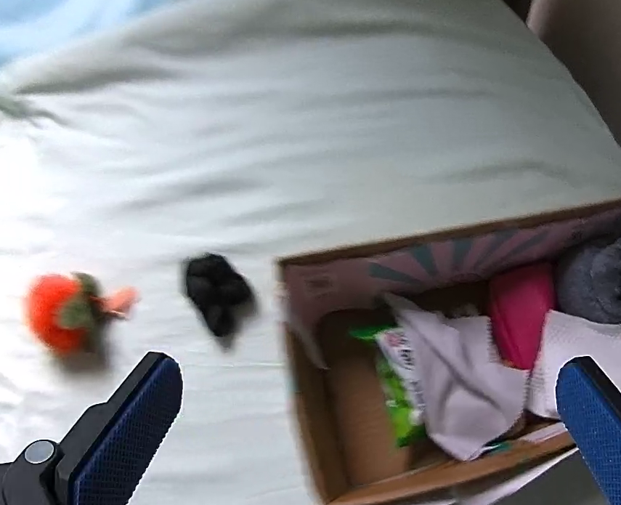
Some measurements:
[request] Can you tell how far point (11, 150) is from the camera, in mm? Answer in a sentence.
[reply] From the lens, point (11, 150) is about 530mm away.
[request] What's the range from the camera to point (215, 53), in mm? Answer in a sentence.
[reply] The distance from the camera to point (215, 53) is 556mm.
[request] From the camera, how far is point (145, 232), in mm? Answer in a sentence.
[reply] Point (145, 232) appears at a camera distance of 453mm.
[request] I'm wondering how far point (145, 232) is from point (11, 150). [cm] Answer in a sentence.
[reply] Measured point to point, point (11, 150) and point (145, 232) are 29.7cm apart.
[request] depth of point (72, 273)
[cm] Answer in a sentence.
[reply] From the lens, point (72, 273) is about 39.5cm away.
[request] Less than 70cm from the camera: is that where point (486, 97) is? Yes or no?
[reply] Yes
